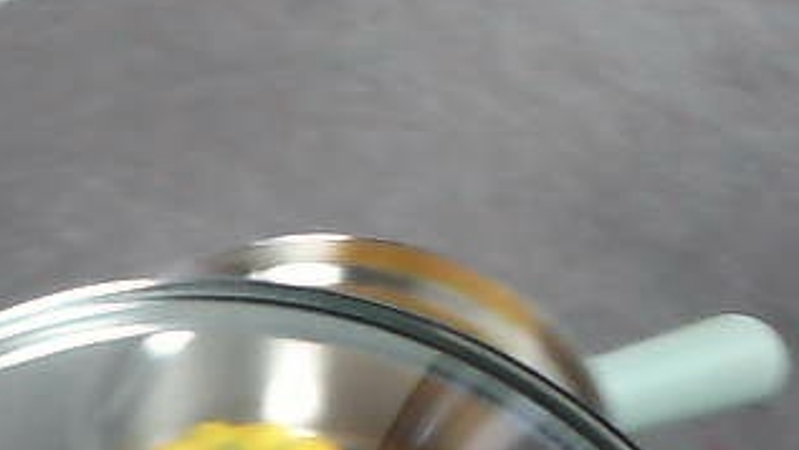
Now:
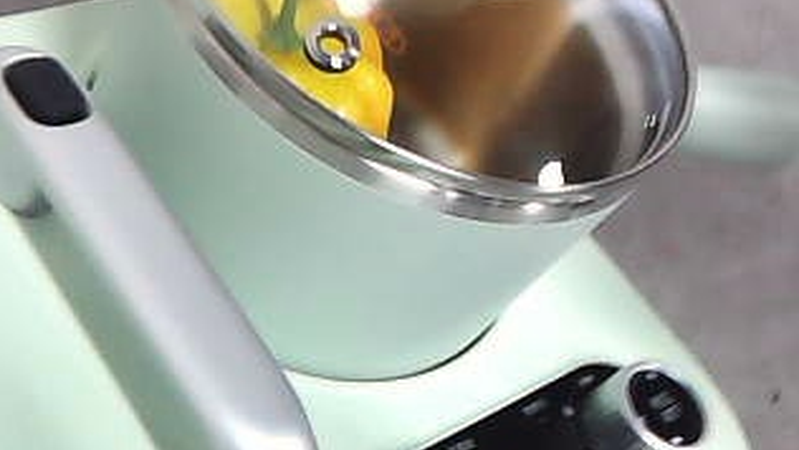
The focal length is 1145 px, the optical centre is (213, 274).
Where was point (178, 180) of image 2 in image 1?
out of view
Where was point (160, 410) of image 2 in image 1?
out of view
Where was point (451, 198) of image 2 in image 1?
out of view
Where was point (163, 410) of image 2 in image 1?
out of view
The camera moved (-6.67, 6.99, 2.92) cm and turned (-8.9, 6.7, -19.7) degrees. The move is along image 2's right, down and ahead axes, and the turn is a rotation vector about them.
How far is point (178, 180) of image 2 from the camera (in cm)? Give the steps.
Same point in image 1: out of view, so can't triangulate
Estimated depth ≈ 30.3 cm
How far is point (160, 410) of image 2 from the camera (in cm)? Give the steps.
Same point in image 1: out of view, so can't triangulate
Estimated depth ≈ 25.7 cm
